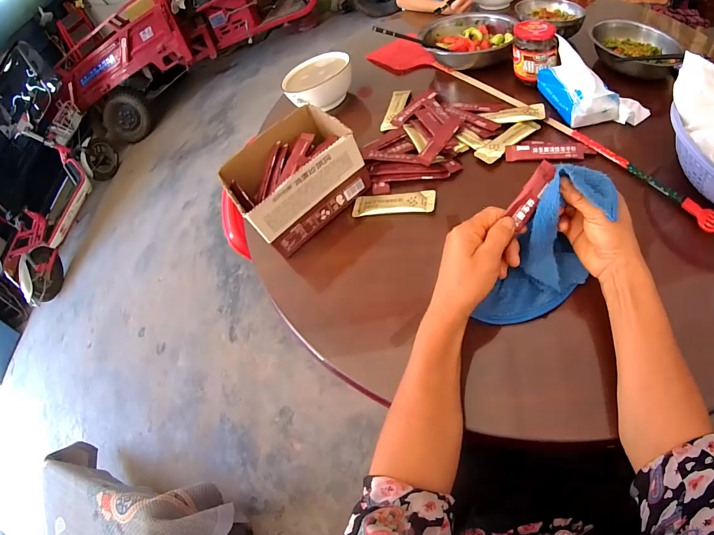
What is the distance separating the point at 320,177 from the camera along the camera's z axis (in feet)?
1.56

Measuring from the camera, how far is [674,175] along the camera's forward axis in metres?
0.40

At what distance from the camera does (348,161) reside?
0.48 m

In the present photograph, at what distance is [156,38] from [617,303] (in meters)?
2.60

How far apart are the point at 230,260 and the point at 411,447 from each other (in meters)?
1.31

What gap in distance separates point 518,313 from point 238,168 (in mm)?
415

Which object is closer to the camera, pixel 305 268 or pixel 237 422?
pixel 305 268

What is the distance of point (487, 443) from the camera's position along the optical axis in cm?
42.8

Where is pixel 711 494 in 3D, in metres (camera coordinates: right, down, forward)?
(0.249, 0.184, 0.150)

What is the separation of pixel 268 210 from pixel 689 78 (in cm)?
59.1

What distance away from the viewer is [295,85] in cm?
66.7

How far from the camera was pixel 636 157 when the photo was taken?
0.44 m

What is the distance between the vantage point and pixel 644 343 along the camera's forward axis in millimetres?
262

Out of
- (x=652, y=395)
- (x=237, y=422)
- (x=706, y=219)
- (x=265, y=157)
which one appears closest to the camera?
(x=652, y=395)

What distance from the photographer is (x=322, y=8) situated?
2307mm

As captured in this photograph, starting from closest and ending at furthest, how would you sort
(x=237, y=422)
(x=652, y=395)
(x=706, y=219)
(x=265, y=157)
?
(x=652, y=395)
(x=706, y=219)
(x=265, y=157)
(x=237, y=422)

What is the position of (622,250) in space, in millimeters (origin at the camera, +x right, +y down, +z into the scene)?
(240, -15, 283)

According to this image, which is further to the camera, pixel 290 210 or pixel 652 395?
pixel 290 210

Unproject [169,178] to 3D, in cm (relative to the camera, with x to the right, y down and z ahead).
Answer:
(-115.3, -50.2, 203.0)

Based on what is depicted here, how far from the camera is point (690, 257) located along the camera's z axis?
15.15 inches

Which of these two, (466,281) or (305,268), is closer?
(466,281)

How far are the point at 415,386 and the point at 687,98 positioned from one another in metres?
0.50

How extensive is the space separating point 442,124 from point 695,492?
0.55 metres
